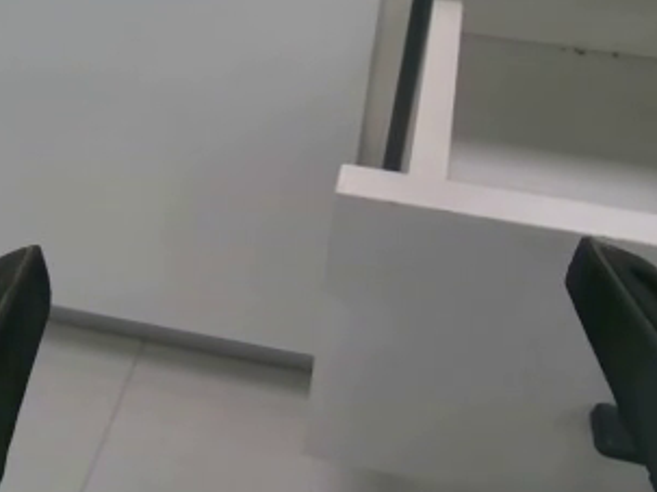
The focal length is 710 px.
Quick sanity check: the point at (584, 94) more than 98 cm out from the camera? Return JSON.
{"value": false}

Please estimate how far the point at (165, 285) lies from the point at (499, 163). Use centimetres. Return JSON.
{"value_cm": 32.7}

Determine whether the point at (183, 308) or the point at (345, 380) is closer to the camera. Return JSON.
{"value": "point at (345, 380)"}

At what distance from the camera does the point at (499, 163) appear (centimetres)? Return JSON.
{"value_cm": 57.3}

